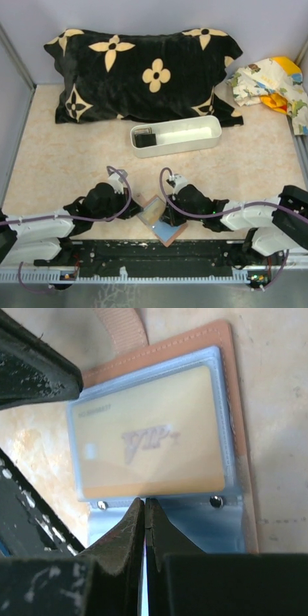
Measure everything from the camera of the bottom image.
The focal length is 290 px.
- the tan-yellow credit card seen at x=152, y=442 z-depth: 14.0 centimeters.
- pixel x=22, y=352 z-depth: 12.6 centimeters.
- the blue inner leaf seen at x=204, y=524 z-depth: 13.2 centimeters.
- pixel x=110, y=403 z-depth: 15.3 centimeters.
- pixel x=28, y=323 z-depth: 19.2 centimeters.
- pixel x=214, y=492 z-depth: 12.6 centimeters.
